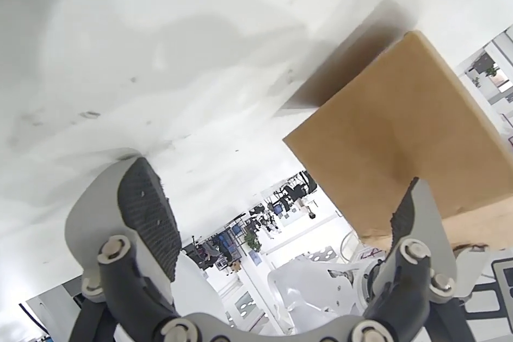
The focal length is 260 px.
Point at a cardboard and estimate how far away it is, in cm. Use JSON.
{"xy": [406, 118], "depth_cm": 12.1}
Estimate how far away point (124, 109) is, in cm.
7.1
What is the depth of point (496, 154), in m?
0.108
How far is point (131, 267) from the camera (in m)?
0.075
